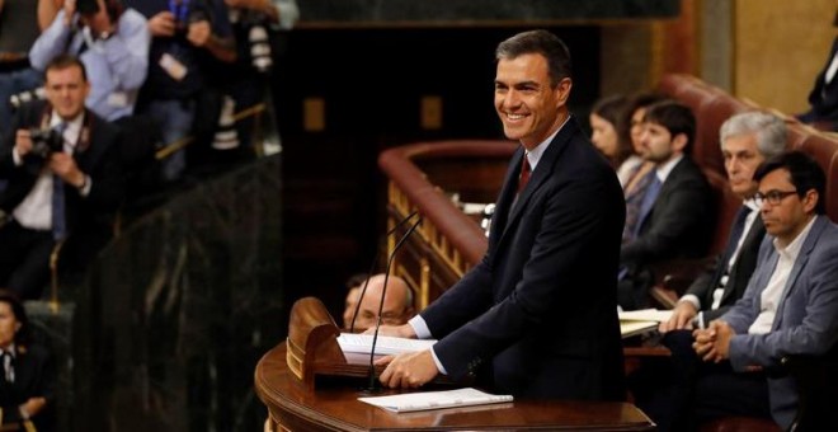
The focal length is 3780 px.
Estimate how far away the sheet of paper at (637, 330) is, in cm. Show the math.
Edges: (620, 329), (656, 329)
True span ≈ 10.3 cm
Apparent span = 656 - 620 = 36 px
Distance = focal length × true span / apparent span = 3780 × 10.3 / 36 = 1081.5 cm
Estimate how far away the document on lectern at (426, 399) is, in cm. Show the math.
Edges: (377, 407), (510, 395)
True span ≈ 25.8 cm
Apparent span = √((510 - 377)² + (407 - 395)²) = 134 px
Distance = focal length × true span / apparent span = 3780 × 25.8 / 134 = 727.8 cm
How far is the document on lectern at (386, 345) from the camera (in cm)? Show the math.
Edges: (336, 341), (432, 346)
True span ≈ 19.6 cm
Apparent span = √((432 - 336)² + (346 - 341)²) = 96 px
Distance = focal length × true span / apparent span = 3780 × 19.6 / 96 = 771.8 cm
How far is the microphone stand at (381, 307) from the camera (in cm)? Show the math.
Edges: (414, 222), (370, 391)
True span ≈ 34.8 cm
Apparent span = √((414 - 370)² + (391 - 222)²) = 175 px
Distance = focal length × true span / apparent span = 3780 × 34.8 / 175 = 751.7 cm
